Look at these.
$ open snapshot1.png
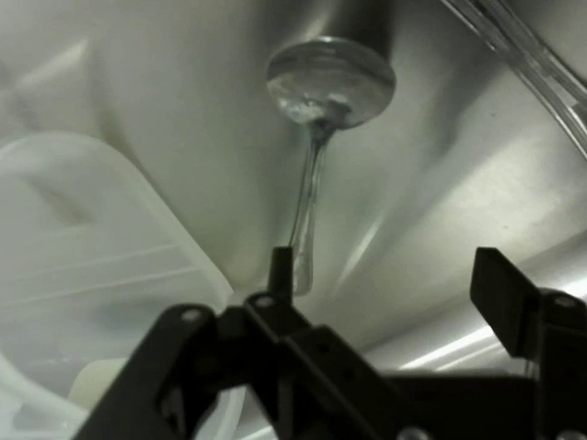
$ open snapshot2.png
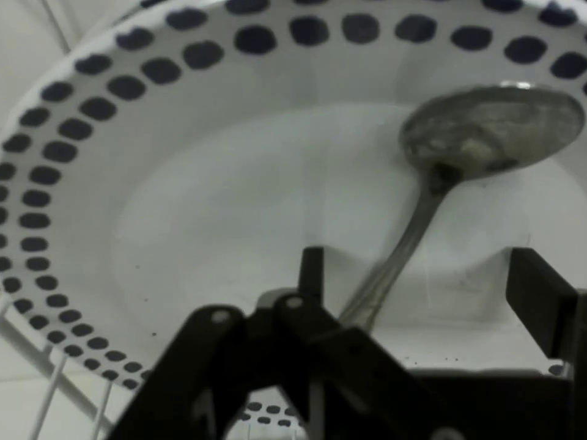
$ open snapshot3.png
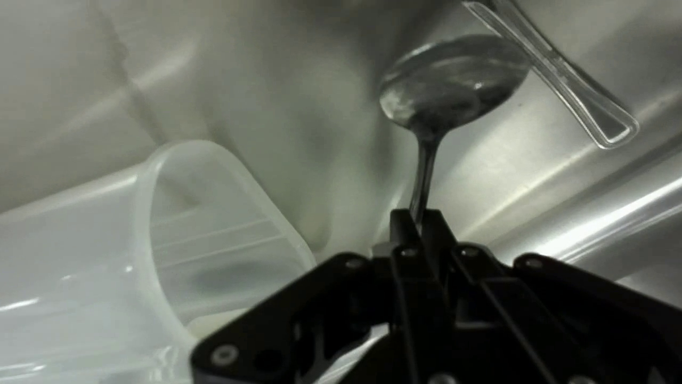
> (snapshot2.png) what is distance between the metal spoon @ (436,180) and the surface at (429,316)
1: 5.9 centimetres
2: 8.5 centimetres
2
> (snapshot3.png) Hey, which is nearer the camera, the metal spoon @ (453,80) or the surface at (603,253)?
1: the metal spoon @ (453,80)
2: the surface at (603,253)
1
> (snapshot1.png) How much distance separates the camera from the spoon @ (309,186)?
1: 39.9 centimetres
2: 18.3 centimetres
2
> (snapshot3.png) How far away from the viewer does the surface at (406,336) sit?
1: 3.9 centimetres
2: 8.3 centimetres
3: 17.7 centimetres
2
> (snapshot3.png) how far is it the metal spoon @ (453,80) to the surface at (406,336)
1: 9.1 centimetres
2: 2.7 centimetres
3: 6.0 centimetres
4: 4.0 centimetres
1
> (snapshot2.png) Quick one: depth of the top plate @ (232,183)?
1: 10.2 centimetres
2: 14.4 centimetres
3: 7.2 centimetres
2
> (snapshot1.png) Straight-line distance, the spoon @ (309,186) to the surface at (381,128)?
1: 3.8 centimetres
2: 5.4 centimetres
1
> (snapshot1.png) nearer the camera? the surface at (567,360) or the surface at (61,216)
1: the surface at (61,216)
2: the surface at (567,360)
2
